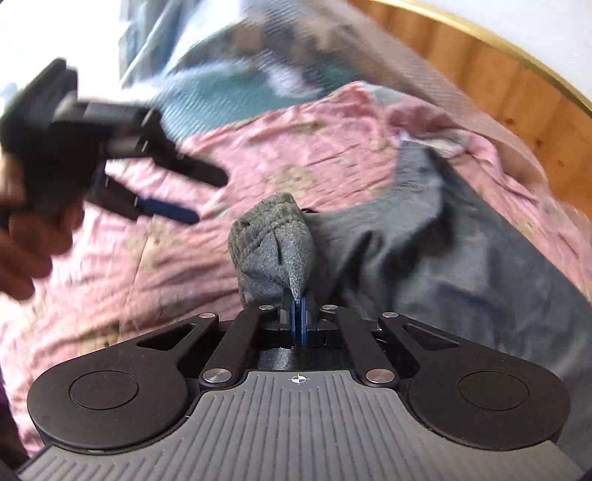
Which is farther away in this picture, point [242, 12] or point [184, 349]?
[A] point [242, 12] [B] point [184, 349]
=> A
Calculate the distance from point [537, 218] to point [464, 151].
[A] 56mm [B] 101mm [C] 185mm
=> C
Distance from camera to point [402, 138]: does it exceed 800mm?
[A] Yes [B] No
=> B
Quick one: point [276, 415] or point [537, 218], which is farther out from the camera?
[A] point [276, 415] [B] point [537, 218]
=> B
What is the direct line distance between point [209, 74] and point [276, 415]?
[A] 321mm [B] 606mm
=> B
